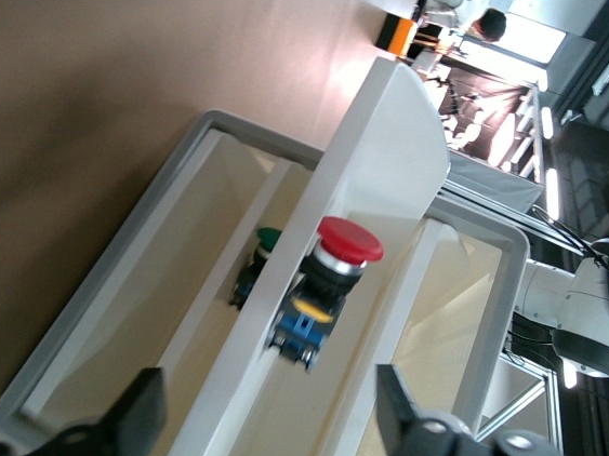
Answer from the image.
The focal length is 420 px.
What distance is the spot at (36, 55) from the camera at?
Looking through the camera, the spot at (36, 55) is about 19.2 centimetres away.
What distance is the button at (344, 243) from the camera at?
Looking through the camera, the button at (344, 243) is about 20.0 centimetres away.
What distance is the spot at (160, 290) from the camera at?
Looking through the camera, the spot at (160, 290) is about 38.2 centimetres away.
What distance is the spot at (166, 253) from the camera at?
Looking through the camera, the spot at (166, 253) is about 36.1 centimetres away.
What distance is the spot at (235, 45) from the camera at?
Looking through the camera, the spot at (235, 45) is about 36.2 centimetres away.
What distance is the spot at (151, 427) from the camera at?
Looking through the camera, the spot at (151, 427) is about 14.0 centimetres away.
I want to know how far the spot at (15, 158) is from the camera.
The distance between the camera and the spot at (15, 158) comes out to 20.6 centimetres.
Estimate depth: the spot at (32, 12).
In this image, the depth of the spot at (32, 12) is roughly 18.2 centimetres.
